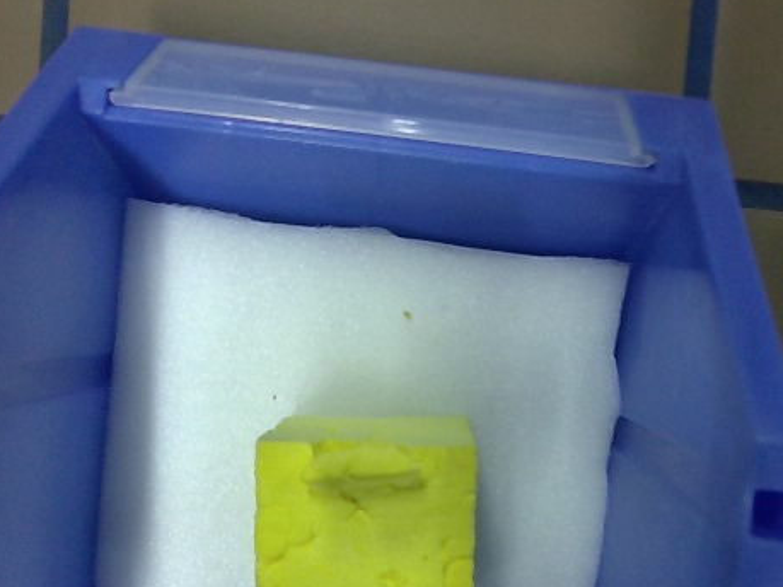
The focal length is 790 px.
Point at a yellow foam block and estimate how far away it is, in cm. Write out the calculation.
Location: (365, 500)
Edge pixels: (256, 539), (473, 539)
Apparent size = 473 - 256 = 217 px
Actual size: about 5.6 cm
Depth = focal length * actual size / apparent size = 790 * 5.6 / 217 = 20.4 cm
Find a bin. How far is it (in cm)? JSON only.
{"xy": [2, 284], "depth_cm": 19.7}
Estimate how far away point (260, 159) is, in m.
0.231
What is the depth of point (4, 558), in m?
0.214
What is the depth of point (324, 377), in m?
0.263
